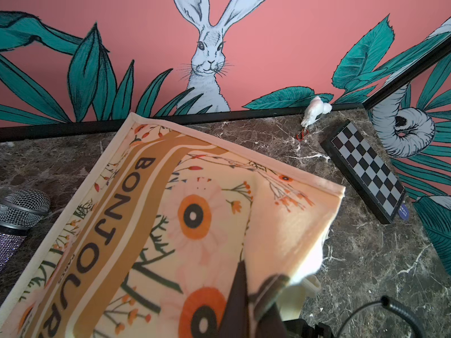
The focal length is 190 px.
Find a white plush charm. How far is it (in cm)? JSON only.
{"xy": [318, 108], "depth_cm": 53.1}
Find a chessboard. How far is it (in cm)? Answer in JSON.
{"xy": [380, 189], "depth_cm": 55.8}
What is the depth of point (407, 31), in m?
0.470
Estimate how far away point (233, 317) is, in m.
0.061
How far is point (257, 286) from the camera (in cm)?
7.5
